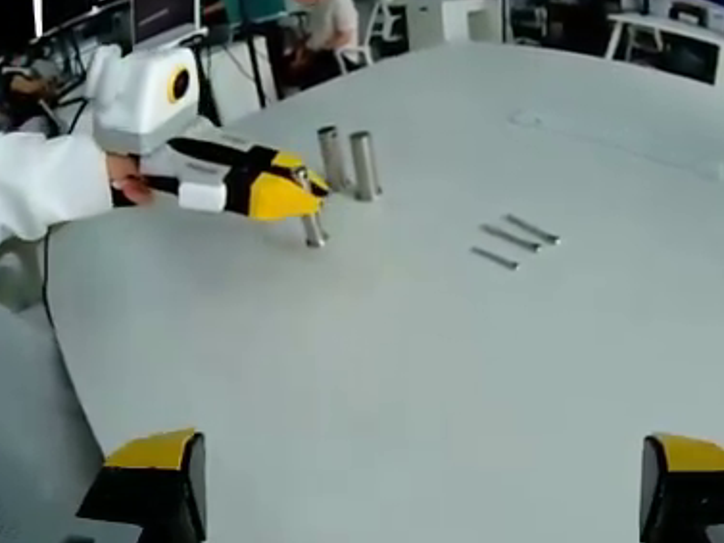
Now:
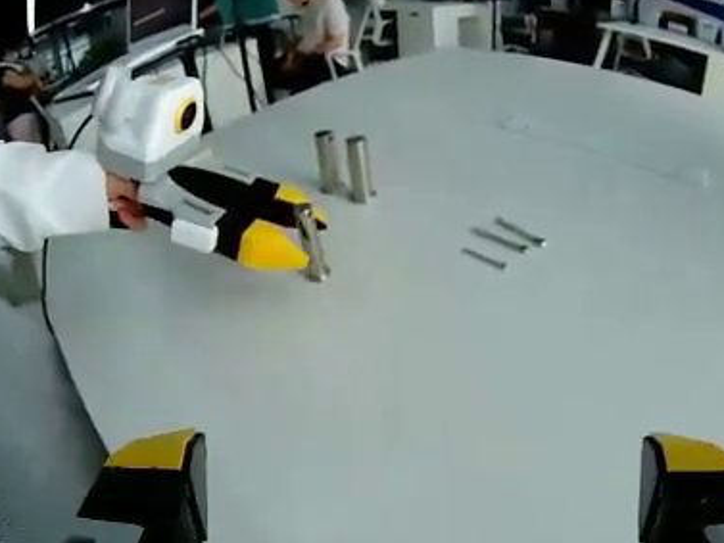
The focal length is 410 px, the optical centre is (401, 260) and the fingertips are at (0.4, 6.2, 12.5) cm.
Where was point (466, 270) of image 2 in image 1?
[476, 270]
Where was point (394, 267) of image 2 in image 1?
[401, 266]
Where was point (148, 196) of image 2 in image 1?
[151, 167]
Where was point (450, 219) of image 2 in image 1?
[459, 216]
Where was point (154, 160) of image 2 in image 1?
[149, 130]
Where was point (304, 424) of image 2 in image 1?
[305, 429]
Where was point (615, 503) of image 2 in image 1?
[619, 505]
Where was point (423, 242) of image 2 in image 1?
[431, 240]
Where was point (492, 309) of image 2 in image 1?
[502, 310]
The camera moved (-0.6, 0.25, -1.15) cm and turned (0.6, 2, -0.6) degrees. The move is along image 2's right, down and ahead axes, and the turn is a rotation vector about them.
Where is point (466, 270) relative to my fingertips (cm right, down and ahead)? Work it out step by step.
Same point in image 1: (476, 270)
Lens distortion: small
Without the rotation = (476, 270) rotated by (-0.6, -2, 0.6) degrees = (461, 275)
Parallax in x = 461 - 466 = -5 px, too small to triangulate
Depth: about 30.8 cm
Right of the camera = (x - centre x) * depth / focal length = (466 - 401) * 30.8 / 410 = 4.9 cm
Down from the camera = (y - centre y) * depth / focal length = (270 - 260) * 30.8 / 410 = 0.8 cm
Offset = (right, down, depth) - fingertips = (4.9, 0.8, 30.8) - (0.4, 6.2, 12.5) = (4.5, -5.4, 18.3) cm
Between the fingers? no
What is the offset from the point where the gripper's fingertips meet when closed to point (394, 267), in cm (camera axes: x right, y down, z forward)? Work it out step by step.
Same point in image 1: (401, 266)
Lens distortion: small
Without the rotation = (401, 266) rotated by (-0.6, -2, 0.6) degrees = (387, 270)
Parallax in x = 387 - 394 = -7 px, too small to triangulate
Depth: about 31.6 cm
Right of the camera = (x - centre x) * depth / focal length = (394 - 401) * 31.6 / 410 = -0.5 cm
Down from the camera = (y - centre y) * depth / focal length = (267 - 260) * 31.6 / 410 = 0.5 cm
Offset = (right, down, depth) - fingertips = (-0.5, 0.5, 31.6) - (0.4, 6.2, 12.5) = (-0.9, -5.7, 19.1) cm
Between the fingers? no
